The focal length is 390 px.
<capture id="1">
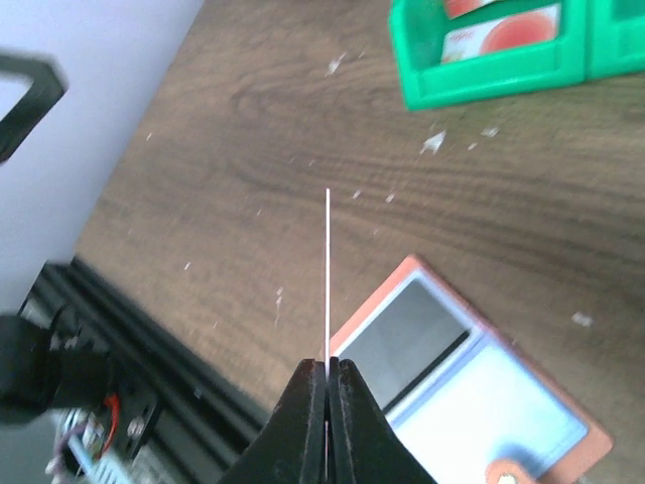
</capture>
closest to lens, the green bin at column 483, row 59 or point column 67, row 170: the green bin at column 483, row 59
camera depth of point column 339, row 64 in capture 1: 0.415 m
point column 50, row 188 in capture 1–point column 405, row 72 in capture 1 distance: 0.580 m
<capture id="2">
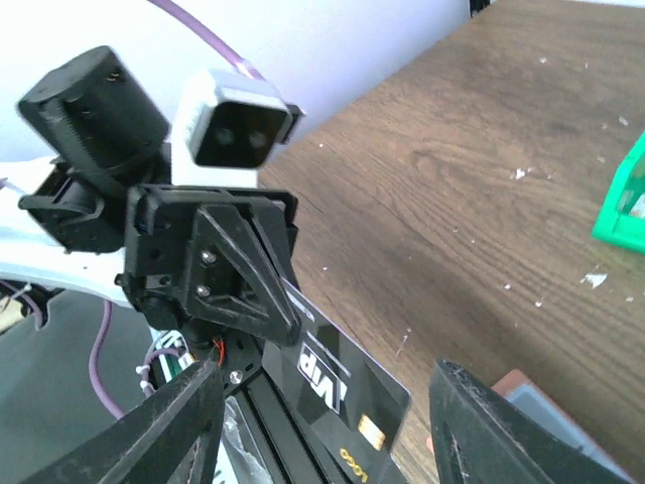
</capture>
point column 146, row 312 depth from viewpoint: 0.401 m
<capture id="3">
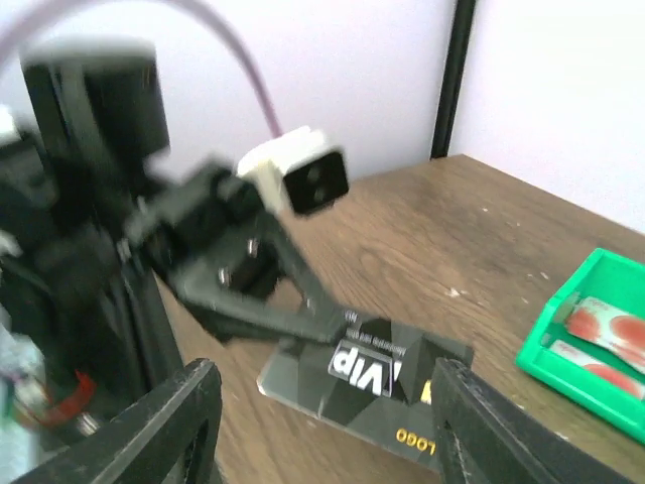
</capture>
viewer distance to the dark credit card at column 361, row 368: 0.175 m
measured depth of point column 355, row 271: 0.539 m
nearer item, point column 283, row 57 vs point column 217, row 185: point column 217, row 185
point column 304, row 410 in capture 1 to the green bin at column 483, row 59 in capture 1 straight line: 0.279 m
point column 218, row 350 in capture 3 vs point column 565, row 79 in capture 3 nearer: point column 218, row 350 in capture 3
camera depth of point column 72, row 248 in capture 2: 0.318 m
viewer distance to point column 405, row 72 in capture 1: 0.296 m
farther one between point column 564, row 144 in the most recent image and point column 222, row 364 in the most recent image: point column 564, row 144 in the most recent image
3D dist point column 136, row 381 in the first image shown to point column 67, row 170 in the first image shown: 0.398 m
